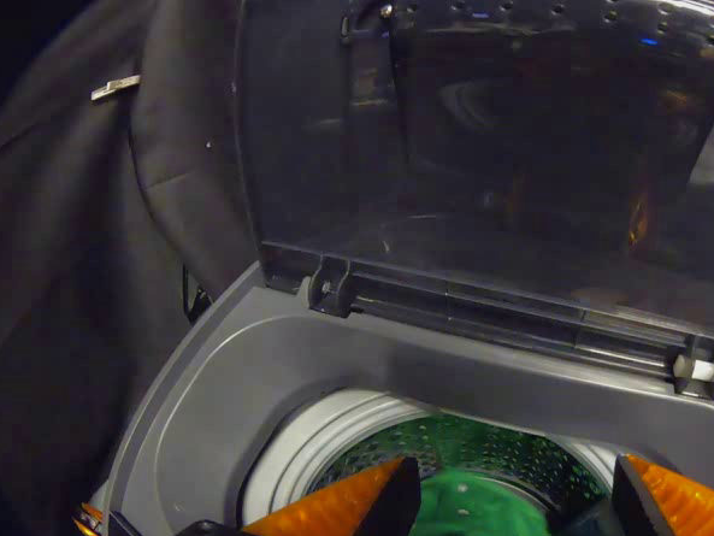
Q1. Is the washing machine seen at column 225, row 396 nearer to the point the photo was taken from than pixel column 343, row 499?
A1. No.

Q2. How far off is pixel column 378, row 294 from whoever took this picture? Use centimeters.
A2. 25.3

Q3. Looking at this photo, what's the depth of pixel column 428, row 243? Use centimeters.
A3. 21.9

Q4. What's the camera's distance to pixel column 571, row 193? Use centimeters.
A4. 16.2

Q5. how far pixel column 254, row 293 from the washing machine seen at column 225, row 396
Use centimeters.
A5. 8.2

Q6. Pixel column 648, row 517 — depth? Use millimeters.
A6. 70

